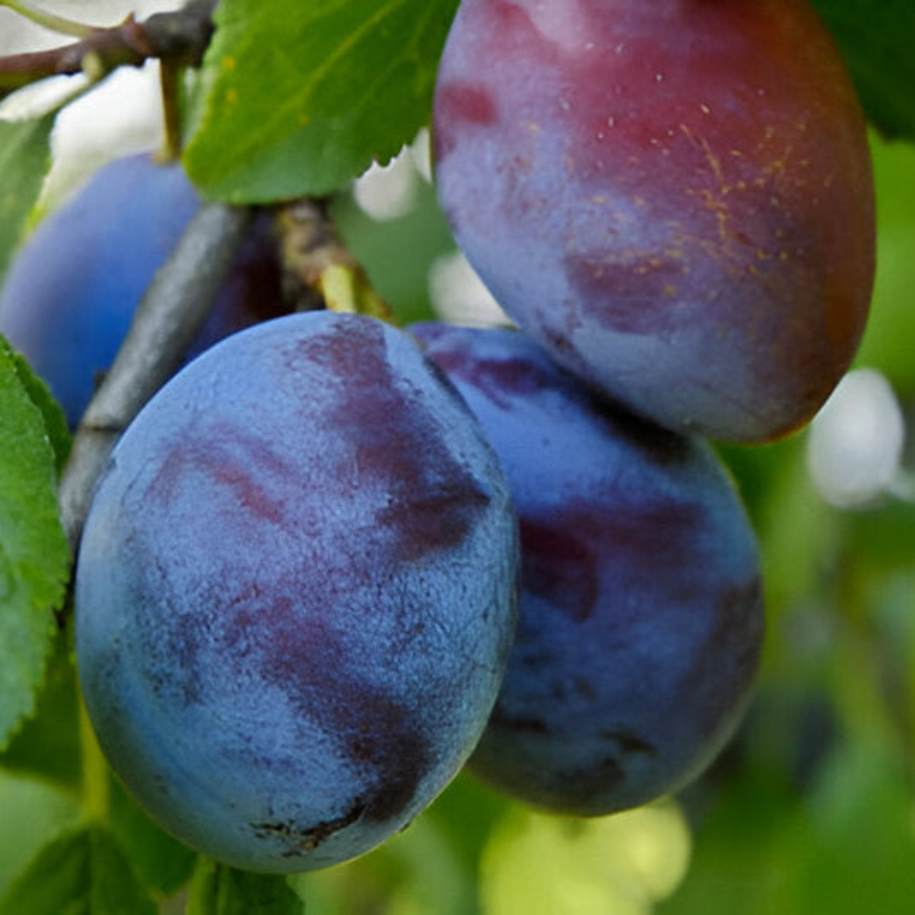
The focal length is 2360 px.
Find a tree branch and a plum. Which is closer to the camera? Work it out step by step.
Tree branch: pixel (151, 349), depth ≈ 22.1 cm
Plum: pixel (297, 591), depth ≈ 18.9 cm
Compare the depths: 18.9 < 22.1
Closer to the camera: plum
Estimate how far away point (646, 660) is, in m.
0.23
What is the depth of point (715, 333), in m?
0.21
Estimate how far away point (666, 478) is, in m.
0.23
